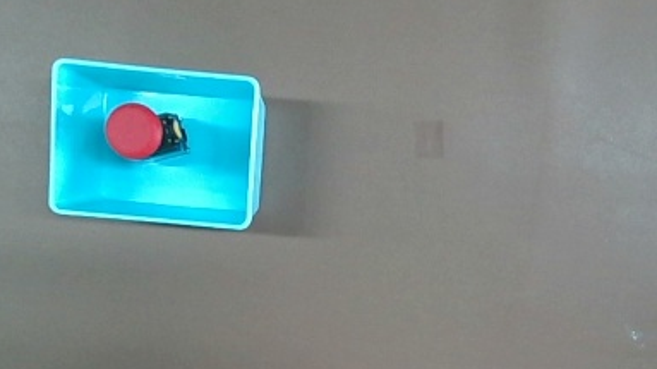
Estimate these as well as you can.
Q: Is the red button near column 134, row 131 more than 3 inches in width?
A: No.
